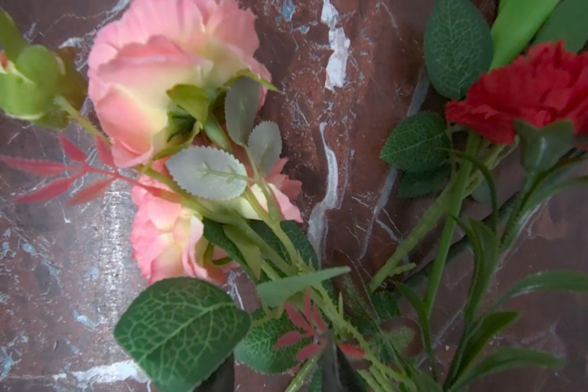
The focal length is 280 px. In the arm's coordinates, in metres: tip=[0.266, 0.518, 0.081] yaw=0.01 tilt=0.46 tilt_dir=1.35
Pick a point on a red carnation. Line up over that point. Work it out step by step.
Red carnation: at (559, 91)
Going straight down, the gripper lands at: (265, 287)
Offset right in the picture ~ 0.101 m
Offset up in the picture ~ 0.086 m
Picture right, in the arm's axes = (cos(yaw), sin(yaw)) = (cos(0.01), sin(0.01)) = (1.000, 0.010)
Picture up, in the arm's axes = (-sin(yaw), cos(yaw)) = (-0.010, 1.000)
Move = offset right * picture right + offset up * picture up = 0.101 * (1.000, 0.010) + 0.086 * (-0.010, 1.000) = (0.100, 0.087) m
New position = tip + move = (0.266, 0.518) + (0.100, 0.087) = (0.366, 0.605) m
Distance to move = sqrt(0.100**2 + 0.087**2) = 0.133 m
Lined up before moving (within 0.02 m)? 0.133 >= 0.02, so no
